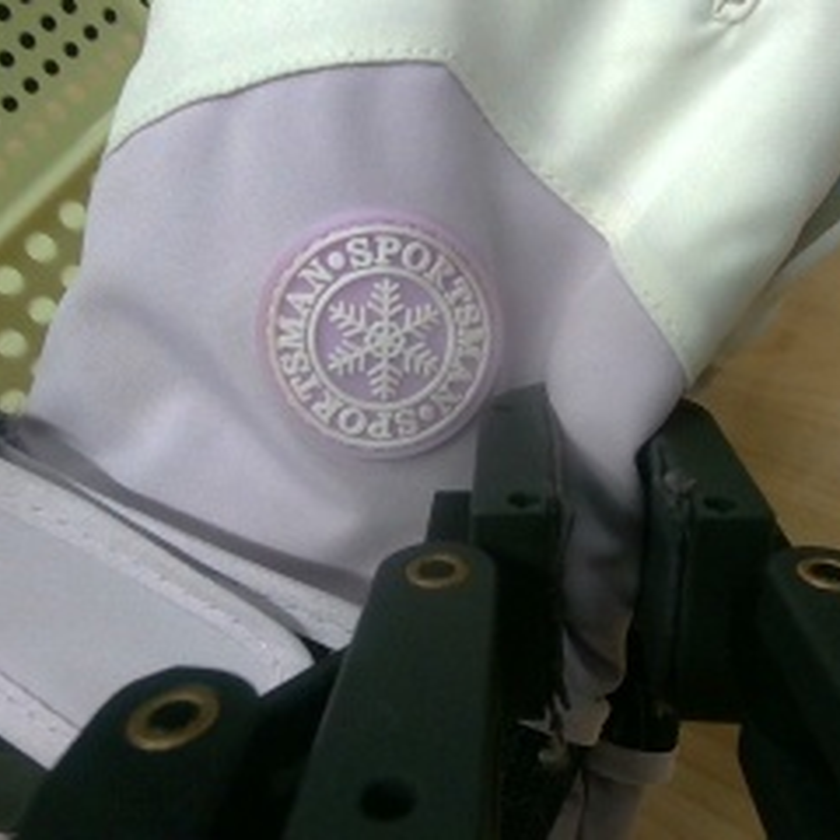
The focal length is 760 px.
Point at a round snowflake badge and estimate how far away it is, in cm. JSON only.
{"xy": [376, 327], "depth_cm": 9.0}
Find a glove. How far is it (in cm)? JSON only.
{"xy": [449, 201], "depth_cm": 8.9}
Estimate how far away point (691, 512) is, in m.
0.08
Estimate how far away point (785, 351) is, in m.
0.23
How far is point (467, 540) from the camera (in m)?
0.08
